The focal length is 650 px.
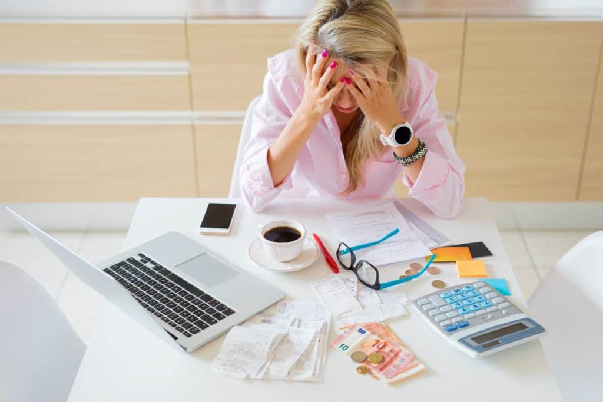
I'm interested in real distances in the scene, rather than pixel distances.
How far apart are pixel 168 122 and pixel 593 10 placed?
5.89 ft

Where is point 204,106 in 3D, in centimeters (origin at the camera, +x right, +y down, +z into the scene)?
(-41, -40, 273)

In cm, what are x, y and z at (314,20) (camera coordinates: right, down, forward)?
(3, -42, 153)

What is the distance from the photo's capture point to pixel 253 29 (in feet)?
8.52

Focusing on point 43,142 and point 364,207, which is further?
point 43,142

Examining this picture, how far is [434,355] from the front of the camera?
1127 mm

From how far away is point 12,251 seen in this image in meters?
2.84

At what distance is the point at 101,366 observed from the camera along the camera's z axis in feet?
3.63

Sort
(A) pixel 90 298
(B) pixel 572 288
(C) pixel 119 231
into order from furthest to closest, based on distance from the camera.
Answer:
1. (C) pixel 119 231
2. (A) pixel 90 298
3. (B) pixel 572 288

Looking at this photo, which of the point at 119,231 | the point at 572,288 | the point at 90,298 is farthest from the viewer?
the point at 119,231

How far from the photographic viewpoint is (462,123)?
277cm

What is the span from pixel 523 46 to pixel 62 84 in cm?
189

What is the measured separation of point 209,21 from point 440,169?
1396mm

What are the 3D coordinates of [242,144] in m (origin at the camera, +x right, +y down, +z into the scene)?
(-0.17, -0.16, 1.86)

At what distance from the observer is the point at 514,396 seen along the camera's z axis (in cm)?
104

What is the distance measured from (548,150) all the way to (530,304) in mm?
1465

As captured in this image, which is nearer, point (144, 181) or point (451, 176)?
point (451, 176)

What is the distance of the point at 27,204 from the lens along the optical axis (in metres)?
2.96

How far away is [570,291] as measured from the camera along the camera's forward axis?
4.74 feet

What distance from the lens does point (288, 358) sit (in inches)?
44.0

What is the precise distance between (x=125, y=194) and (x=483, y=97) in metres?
1.61

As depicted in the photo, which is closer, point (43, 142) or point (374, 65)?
point (374, 65)

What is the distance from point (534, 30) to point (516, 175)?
0.63 m
